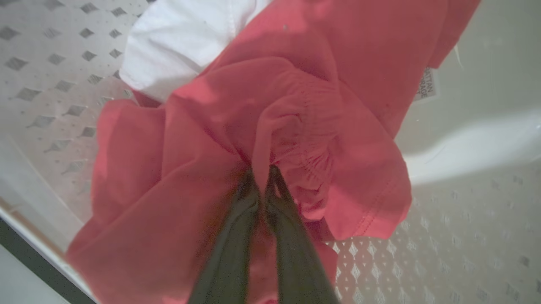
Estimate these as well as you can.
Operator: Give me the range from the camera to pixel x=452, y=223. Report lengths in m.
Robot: about 0.142m
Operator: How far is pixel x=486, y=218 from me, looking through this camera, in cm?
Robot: about 13.2cm
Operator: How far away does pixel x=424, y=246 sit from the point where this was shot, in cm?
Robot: about 14.1cm
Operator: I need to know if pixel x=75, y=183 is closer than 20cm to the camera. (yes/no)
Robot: yes
